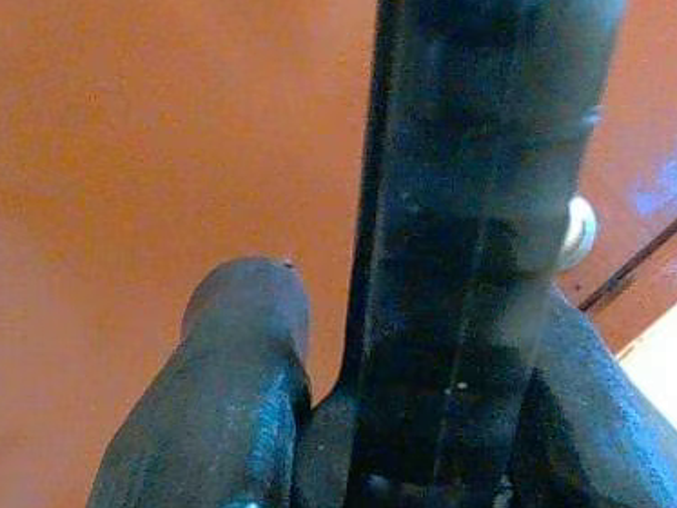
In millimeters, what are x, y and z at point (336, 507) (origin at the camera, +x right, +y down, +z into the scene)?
(0, 22, 64)

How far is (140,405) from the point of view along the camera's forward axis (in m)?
0.062

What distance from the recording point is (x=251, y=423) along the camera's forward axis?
6.8 centimetres

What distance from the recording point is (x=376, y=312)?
0.065 m

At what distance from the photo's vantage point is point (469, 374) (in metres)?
0.064

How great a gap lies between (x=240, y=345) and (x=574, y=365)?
33 mm

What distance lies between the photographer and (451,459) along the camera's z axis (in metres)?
0.061

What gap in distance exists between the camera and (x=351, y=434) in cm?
6.8

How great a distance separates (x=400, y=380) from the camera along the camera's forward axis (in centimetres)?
6.7

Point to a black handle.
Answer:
(463, 176)

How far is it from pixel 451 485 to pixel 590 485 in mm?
13

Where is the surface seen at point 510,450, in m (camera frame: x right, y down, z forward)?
(0.016, 0.018, 0.067)

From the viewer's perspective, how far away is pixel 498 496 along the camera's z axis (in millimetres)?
64
